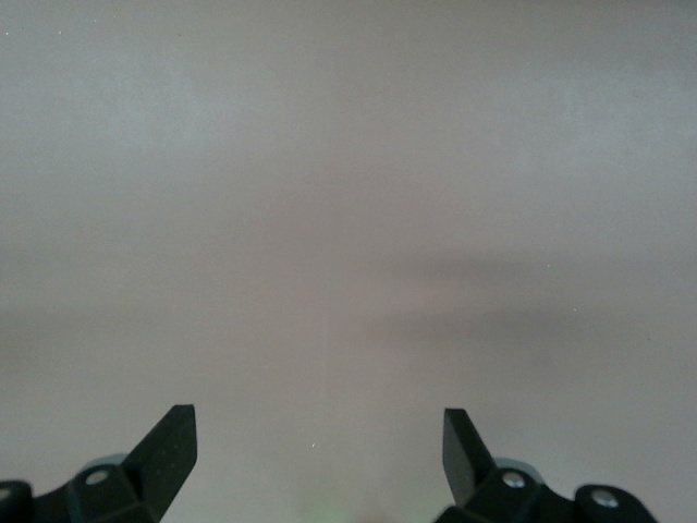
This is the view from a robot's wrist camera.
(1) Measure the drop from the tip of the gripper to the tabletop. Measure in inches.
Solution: 15.9
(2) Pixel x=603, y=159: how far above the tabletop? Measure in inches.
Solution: 0.0
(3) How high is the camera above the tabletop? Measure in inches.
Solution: 21.7
